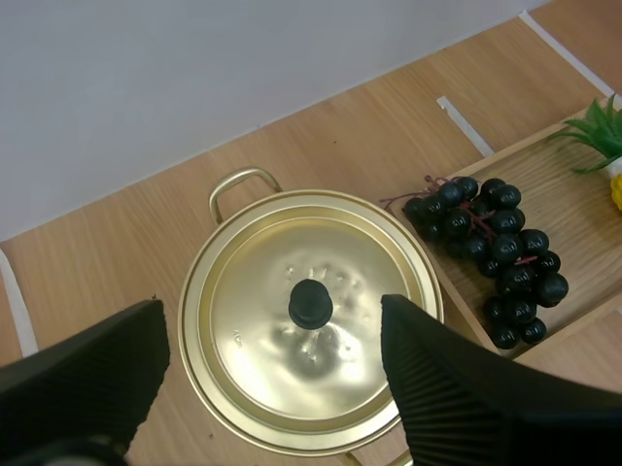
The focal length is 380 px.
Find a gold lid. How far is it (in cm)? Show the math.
Position in the image: (292, 379)
Endpoints: (250, 442), (359, 198)
Apparent span = √((359 − 250)² + (442 − 198)²) = 267 px
Physical span ≈ 17.1 cm
Distance from the camera = focal length × physical span / apparent span = 380 × 17.1 / 267 = 24.3 cm
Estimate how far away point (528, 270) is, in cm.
27.0
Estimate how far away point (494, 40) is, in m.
0.440
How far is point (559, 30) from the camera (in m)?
0.445
